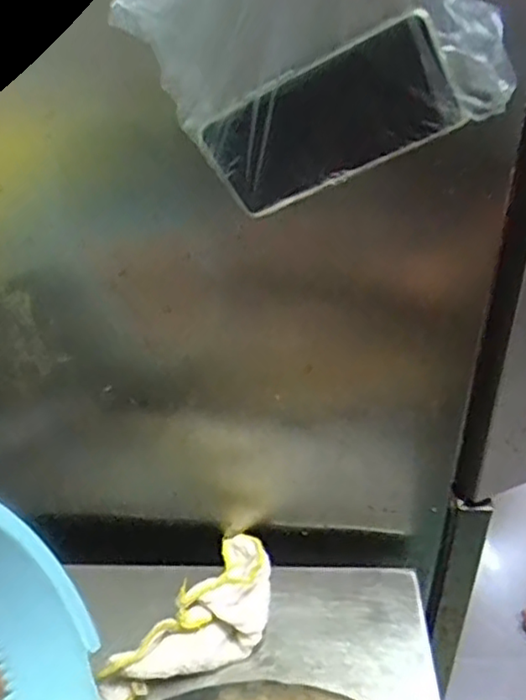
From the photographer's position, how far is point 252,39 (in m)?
0.395

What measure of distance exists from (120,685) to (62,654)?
10.3cm

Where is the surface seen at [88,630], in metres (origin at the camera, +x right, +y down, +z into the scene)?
(-0.138, 0.223, 0.525)

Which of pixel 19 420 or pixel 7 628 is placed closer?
pixel 7 628

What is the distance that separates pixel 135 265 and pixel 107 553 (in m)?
0.350

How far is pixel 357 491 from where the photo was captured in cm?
66.3

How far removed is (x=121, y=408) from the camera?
625 millimetres

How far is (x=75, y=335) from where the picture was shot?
575 millimetres

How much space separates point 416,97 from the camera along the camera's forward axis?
389mm

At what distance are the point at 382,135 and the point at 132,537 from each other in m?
0.504

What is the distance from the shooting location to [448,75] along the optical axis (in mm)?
376

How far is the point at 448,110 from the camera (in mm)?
391

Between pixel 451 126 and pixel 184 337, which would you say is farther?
pixel 184 337

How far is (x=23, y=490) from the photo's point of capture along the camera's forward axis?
26.83 inches

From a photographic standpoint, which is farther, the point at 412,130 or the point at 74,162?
the point at 74,162

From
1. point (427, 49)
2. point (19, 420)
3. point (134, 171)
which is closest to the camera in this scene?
point (427, 49)

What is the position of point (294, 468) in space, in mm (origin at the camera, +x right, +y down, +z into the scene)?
(31, 120, 663)

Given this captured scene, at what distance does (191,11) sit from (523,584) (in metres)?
1.538

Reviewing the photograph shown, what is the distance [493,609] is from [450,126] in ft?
4.531

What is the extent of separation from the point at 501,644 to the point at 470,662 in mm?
79

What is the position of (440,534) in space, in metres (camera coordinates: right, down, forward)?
(0.196, 0.204, 0.722)

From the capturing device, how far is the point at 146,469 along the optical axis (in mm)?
675

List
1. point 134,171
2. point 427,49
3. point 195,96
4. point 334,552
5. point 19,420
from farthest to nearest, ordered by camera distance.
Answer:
point 334,552 > point 19,420 > point 134,171 > point 195,96 > point 427,49
